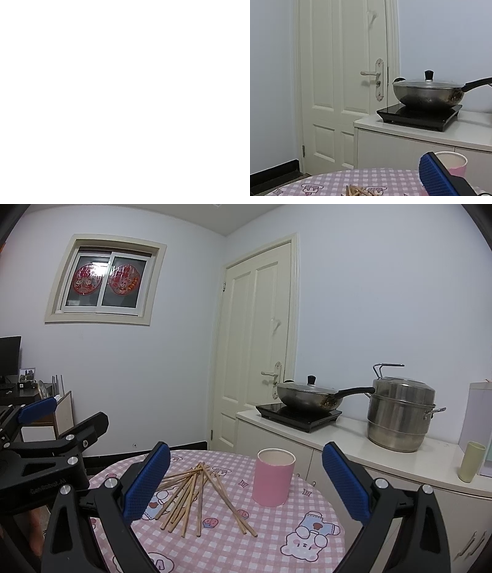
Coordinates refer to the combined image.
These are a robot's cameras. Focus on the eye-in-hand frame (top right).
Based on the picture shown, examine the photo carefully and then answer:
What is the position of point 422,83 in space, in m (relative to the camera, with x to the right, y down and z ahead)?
(0.223, -0.061, 0.922)

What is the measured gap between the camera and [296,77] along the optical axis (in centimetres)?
178.2

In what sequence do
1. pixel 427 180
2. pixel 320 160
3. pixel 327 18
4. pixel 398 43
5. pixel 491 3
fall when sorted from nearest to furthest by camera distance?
1. pixel 427 180
2. pixel 491 3
3. pixel 398 43
4. pixel 327 18
5. pixel 320 160

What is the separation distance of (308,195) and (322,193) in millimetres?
30

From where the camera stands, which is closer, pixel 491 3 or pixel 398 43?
pixel 491 3

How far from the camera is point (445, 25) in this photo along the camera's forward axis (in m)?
1.07

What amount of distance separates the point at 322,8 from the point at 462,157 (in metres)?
1.49

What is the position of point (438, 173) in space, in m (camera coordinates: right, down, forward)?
(0.034, 0.037, 0.100)

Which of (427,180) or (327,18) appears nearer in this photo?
(427,180)

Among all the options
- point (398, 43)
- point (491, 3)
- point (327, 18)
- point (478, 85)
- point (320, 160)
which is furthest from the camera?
point (320, 160)

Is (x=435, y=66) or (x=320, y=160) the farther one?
(x=320, y=160)

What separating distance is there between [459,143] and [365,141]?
0.36 m

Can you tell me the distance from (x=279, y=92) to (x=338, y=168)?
2.620 feet

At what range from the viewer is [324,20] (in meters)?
1.54

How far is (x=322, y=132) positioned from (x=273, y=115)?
44.4 cm

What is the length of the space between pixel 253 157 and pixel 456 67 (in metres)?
1.61

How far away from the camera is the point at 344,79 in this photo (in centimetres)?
149.4

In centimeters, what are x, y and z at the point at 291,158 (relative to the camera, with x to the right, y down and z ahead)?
(-72.1, 56.5, 185.7)

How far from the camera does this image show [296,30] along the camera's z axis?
1711 millimetres

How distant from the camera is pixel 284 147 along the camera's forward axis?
1.78 meters

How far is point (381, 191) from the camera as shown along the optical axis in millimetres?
478

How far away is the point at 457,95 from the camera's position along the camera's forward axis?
793 millimetres

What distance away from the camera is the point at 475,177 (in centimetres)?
59.8
